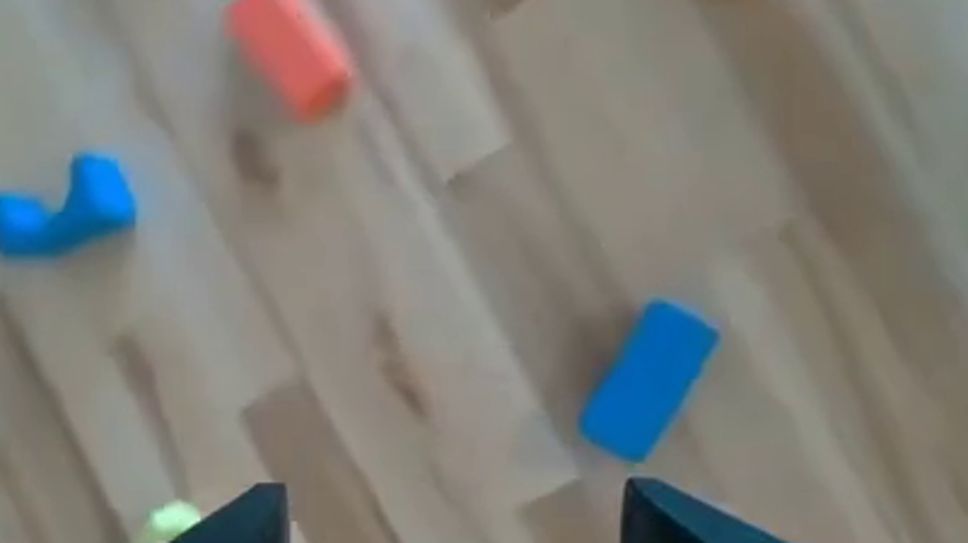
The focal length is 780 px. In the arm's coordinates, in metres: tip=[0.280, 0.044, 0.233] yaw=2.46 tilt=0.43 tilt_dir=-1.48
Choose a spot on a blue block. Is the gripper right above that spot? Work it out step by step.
Blue block: at (648, 377)
Spot straight below the gripper: (582, 390)
Gap right in the image ~ 0.027 m
Gap up in the image ~ 0.008 m
Image right, in the arm's axes = (cos(yaw), sin(yaw)) = (cos(2.46), sin(2.46)) = (-0.777, 0.630)
Image up, in the arm's axes = (-sin(yaw), cos(yaw)) = (-0.630, -0.777)
Move = gap right * image right + gap up * image up = 0.027 * (-0.777, 0.630) + 0.008 * (-0.630, -0.777) = (-0.026, 0.011) m
Target = tip + move = (0.280, 0.044) + (-0.026, 0.011) = (0.254, 0.055) m
Distance to move = sqrt((-0.026)**2 + 0.011**2) = 0.028 m
Lined up (within 0.02 m)? 0.028 >= 0.02, so no
